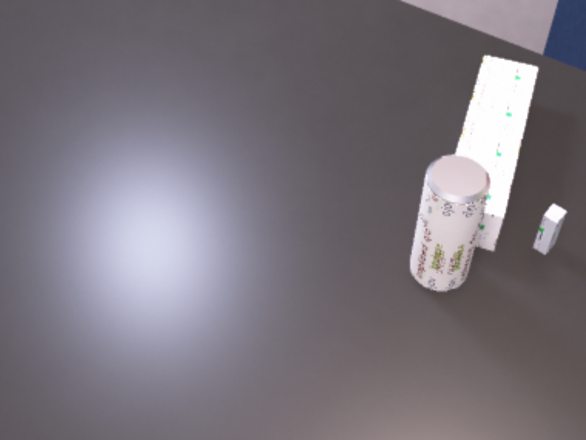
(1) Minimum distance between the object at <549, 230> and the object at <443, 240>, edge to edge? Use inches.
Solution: 2.7
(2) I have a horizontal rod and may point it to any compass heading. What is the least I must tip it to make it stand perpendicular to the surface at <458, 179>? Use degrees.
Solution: 90
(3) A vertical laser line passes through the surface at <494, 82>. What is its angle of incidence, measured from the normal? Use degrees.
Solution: 0
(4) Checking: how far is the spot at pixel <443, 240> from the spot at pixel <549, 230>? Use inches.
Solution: 4.9
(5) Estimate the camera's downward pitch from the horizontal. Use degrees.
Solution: 52
